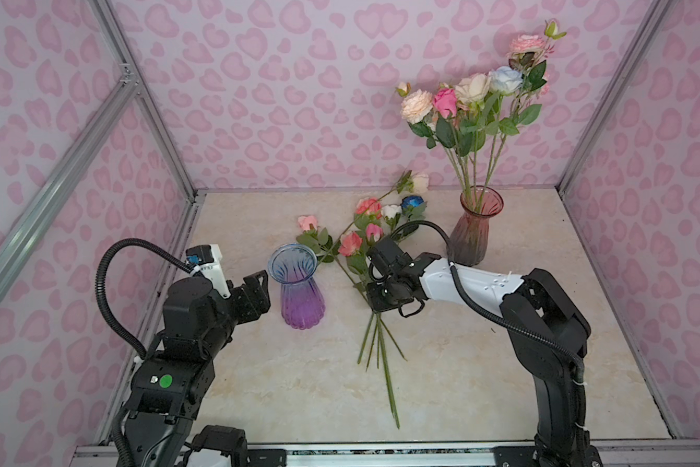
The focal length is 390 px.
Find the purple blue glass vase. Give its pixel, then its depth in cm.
(293, 265), 85.0 cm
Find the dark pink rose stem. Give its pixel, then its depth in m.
(445, 102), 0.774 m
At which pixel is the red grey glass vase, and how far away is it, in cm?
(467, 238), 98.6 cm
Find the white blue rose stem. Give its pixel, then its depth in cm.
(508, 81), 79.9 cm
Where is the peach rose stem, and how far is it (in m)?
(416, 105), 0.789 m
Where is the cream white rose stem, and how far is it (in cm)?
(472, 89), 79.5 cm
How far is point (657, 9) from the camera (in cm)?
83.5
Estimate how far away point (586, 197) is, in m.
1.16
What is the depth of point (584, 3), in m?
0.86
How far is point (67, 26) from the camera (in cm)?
76.7
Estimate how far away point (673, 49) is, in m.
0.84
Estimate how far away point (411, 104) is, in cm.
79.2
